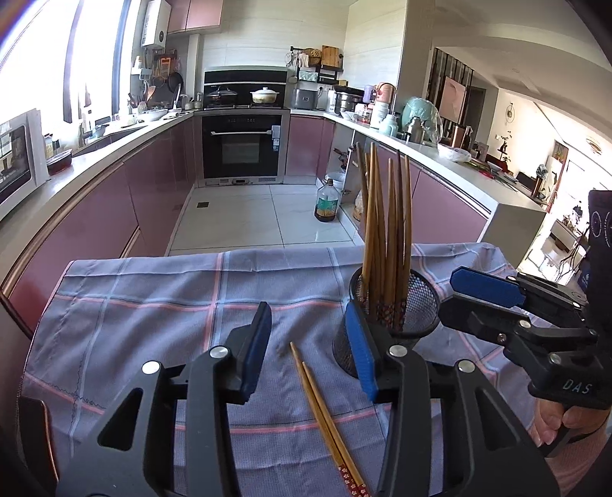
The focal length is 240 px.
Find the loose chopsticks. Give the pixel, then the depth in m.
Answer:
(325, 417), 0.178 m

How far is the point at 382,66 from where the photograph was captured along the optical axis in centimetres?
147.5

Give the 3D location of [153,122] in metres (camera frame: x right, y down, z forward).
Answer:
(-1.071, -0.861, 1.197)

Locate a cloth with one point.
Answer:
(153, 306)

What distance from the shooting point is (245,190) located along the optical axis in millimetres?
2206

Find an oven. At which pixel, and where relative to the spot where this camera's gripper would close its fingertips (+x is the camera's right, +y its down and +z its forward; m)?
(243, 145), offset (-0.624, -1.018, 1.942)

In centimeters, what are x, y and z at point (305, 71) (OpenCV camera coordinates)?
(-2.8, -198.0, 210.6)

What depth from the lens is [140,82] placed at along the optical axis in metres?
1.30

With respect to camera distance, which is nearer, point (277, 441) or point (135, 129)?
point (277, 441)

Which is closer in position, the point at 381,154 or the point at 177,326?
the point at 177,326

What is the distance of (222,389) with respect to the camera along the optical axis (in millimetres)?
62

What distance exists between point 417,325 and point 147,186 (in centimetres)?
125.3

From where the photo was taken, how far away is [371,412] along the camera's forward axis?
7.33 inches

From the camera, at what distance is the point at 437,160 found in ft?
2.73

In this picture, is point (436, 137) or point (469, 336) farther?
point (436, 137)

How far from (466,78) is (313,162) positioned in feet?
10.48

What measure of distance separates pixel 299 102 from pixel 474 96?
3.42 m

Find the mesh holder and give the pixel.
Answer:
(398, 310)

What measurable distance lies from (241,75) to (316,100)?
87.0 centimetres

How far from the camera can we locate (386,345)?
8.3 cm

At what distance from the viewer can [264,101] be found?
1979 mm
